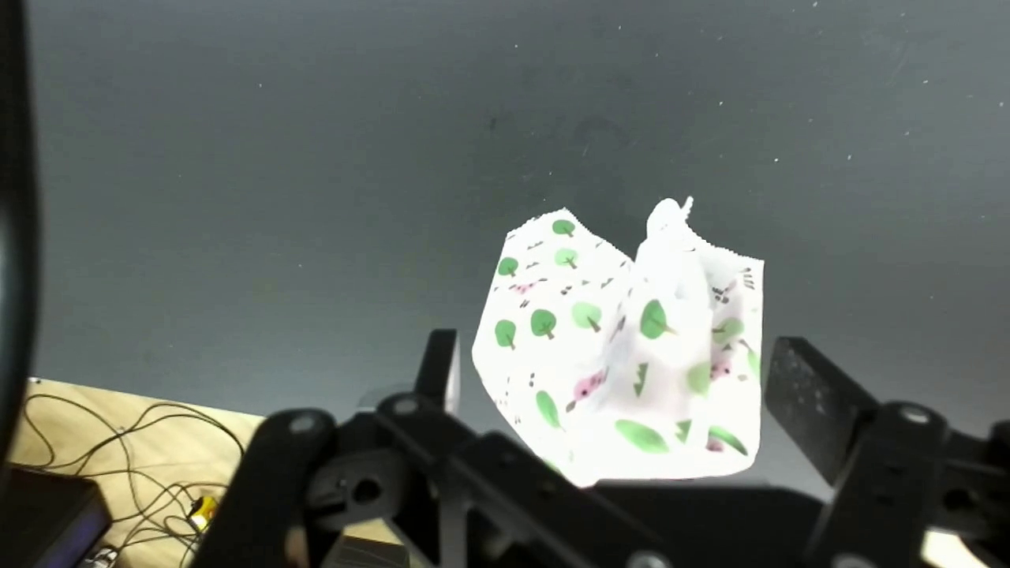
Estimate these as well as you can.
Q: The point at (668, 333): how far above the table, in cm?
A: 23.6
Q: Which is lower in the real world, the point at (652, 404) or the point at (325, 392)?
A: point at (325, 392)
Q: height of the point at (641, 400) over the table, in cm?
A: 25.2
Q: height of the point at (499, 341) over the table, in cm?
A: 18.7
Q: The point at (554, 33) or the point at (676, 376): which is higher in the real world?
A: point at (676, 376)
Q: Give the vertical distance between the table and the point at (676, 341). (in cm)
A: 23.8
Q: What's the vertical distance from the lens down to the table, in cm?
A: 40.0
